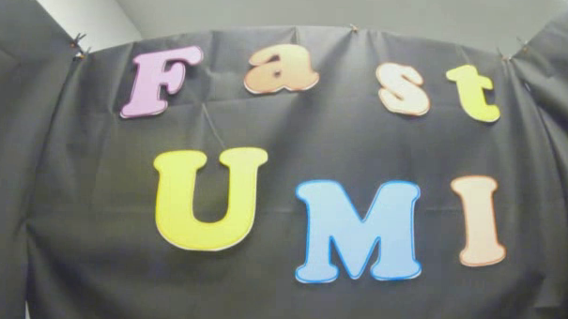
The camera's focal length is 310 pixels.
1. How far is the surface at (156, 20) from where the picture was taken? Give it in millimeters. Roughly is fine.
2747
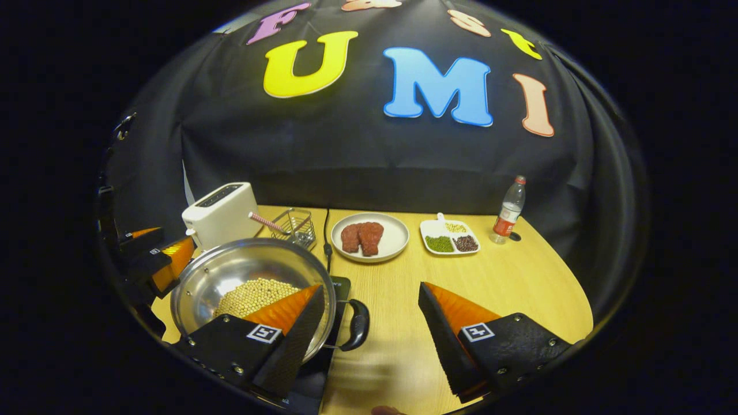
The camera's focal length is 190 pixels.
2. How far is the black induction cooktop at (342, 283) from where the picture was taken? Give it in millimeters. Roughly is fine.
284
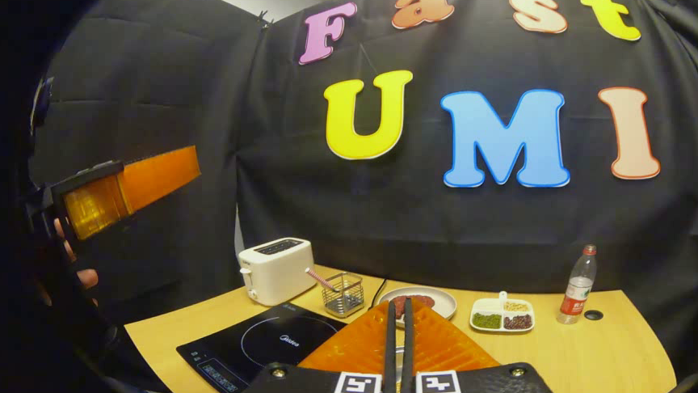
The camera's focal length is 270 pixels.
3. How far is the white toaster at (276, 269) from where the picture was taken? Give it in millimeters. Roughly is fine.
634
